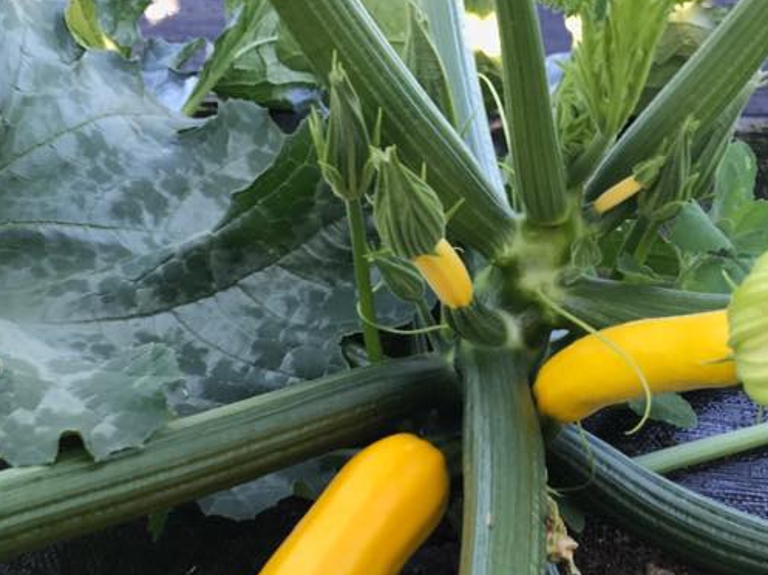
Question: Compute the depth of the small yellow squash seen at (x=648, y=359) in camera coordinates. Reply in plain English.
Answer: The z-distance from the camera to the small yellow squash seen at (x=648, y=359) is 60.0 cm.

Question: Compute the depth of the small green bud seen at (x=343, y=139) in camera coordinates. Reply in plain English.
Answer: The z-distance from the camera to the small green bud seen at (x=343, y=139) is 57.8 cm.

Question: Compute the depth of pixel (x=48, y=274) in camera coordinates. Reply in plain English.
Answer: The z-distance from the camera to pixel (x=48, y=274) is 69.3 cm.

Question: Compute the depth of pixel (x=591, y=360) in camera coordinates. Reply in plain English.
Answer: The z-distance from the camera to pixel (x=591, y=360) is 62.3 cm.

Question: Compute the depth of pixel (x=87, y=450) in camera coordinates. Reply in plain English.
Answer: The z-distance from the camera to pixel (x=87, y=450) is 59.6 cm.

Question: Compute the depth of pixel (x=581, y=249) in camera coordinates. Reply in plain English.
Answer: The z-distance from the camera to pixel (x=581, y=249) is 66.2 cm.

